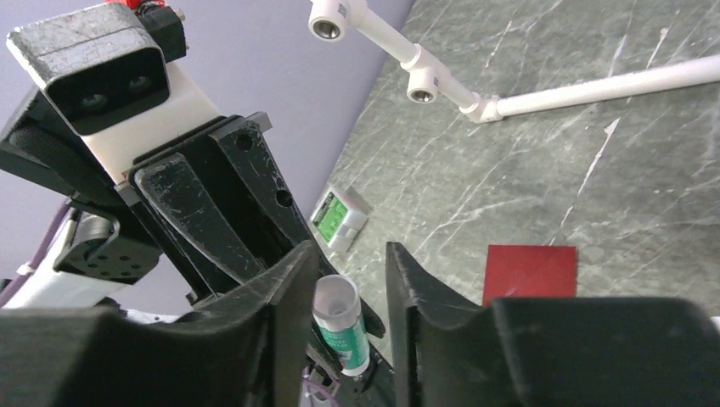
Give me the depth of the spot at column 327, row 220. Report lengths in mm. 711 millimetres
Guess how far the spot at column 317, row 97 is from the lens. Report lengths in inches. 30.6 inches
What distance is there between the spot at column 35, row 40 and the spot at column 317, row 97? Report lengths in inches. 26.5 inches
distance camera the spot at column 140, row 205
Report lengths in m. 0.169 metres
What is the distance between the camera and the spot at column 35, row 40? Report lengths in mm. 125 millimetres
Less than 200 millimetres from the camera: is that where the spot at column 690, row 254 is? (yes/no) No
